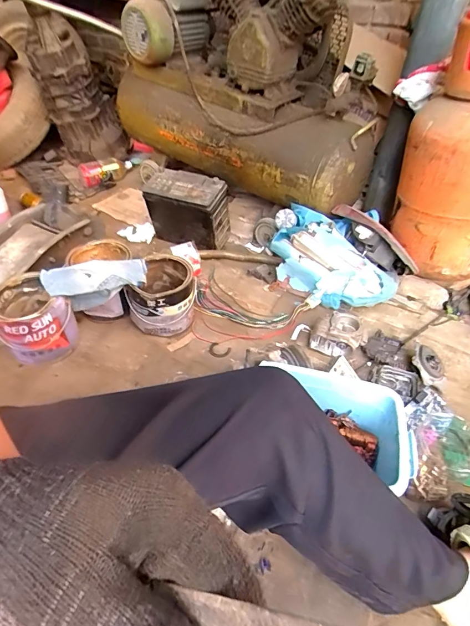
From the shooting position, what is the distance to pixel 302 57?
1.271 meters

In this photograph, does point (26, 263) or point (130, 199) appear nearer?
point (26, 263)

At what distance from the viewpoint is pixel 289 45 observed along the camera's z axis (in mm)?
1104

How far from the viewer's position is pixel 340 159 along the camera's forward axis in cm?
104.5

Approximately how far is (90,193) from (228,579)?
1.637 meters

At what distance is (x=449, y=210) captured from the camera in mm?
901

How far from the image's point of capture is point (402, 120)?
3.675 ft

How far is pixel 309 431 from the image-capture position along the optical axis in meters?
0.392

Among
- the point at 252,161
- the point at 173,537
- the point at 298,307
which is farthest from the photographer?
the point at 252,161

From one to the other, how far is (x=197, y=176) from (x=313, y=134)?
36.7cm

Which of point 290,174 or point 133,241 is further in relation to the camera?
point 133,241

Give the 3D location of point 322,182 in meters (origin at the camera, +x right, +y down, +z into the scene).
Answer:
(0.247, -0.369, 1.068)

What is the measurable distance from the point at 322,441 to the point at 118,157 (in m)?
1.666

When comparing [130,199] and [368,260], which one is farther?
[130,199]

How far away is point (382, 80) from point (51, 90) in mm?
1230

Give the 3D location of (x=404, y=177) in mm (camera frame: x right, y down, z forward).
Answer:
(464, -371, 1036)

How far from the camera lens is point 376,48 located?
3.975ft

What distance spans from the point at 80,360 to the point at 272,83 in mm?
970

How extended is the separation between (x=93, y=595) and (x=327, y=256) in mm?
974

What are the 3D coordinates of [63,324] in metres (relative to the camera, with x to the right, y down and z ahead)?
(-0.399, 0.026, 0.879)

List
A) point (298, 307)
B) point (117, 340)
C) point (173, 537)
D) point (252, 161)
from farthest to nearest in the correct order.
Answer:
point (252, 161)
point (298, 307)
point (117, 340)
point (173, 537)

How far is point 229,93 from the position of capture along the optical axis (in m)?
1.208

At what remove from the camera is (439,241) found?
965mm
